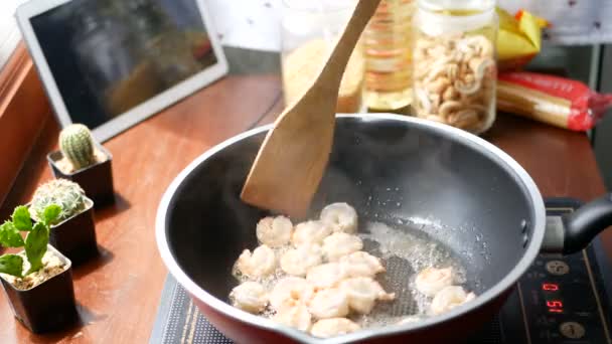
Question: Which object lies further away from the lens, the spot at [194, 117] or the potted cactus @ [67, 219]?
Answer: spot at [194, 117]

Question: Depth to the black square pot @ [77, 235], please. Report lengths in metres. No need to be exact. Number only.
Answer: 0.94

Question: Does the yellow plastic packaging @ [517, 38] lie farther from the camera than the small cactus @ [58, 197]? Answer yes or no.
Answer: yes

Question: Not the pixel distance, the real one: how far is the yellow plastic packaging @ [517, 38] from the black square pot @ [77, 235]? Report lengths in metres. No need to be exact. Number only.
Answer: 0.47

Question: Can you tell me whether the spot at [203, 87] or the spot at [397, 224] is closer to the camera?
Answer: spot at [397, 224]

Question: What's the camera's distance to the spot at [53, 63]? Report lengths in metres. No need to be exact. Number only.
Answer: 1.05

